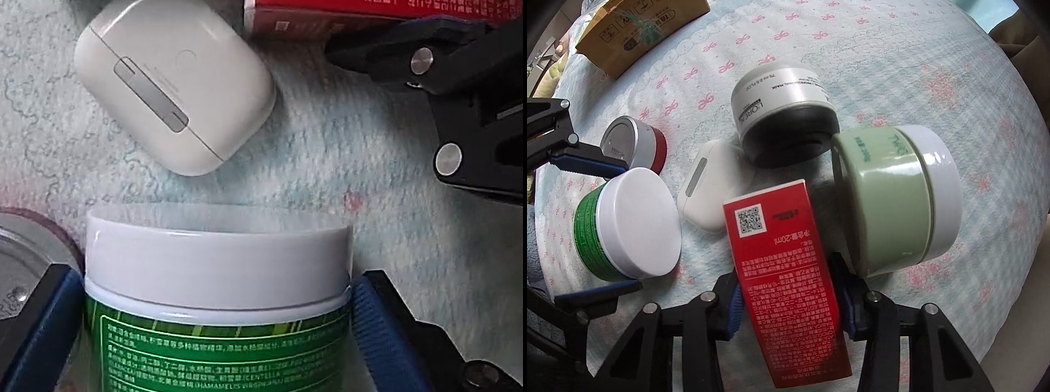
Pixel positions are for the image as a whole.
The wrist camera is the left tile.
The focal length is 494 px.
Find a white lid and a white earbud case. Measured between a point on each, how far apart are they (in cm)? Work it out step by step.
White lid: at (219, 264), depth ≈ 9.6 cm
White earbud case: at (176, 74), depth ≈ 13.6 cm
Difference across the image ≈ 4.6 cm
Depth difference = 13.6 - 9.6 = 4.0 cm
Straight-line distance = sqrt(difference across the image^2 + depth difference^2) = sqrt(4.6^2 + 4.0^2) = 6.1 cm
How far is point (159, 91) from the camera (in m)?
0.13
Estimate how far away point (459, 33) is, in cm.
10.0
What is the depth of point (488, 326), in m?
0.15
